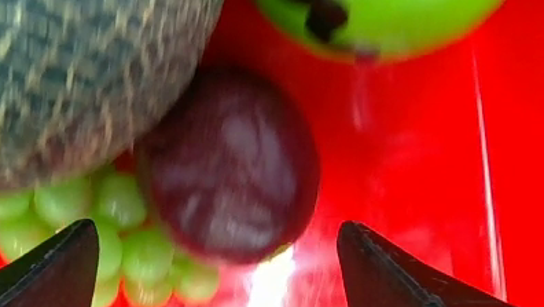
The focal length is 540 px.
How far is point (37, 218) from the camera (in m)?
0.172
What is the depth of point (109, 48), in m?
0.092
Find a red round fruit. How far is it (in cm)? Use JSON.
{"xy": [228, 165], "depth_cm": 15.1}
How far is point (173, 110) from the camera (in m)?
0.151
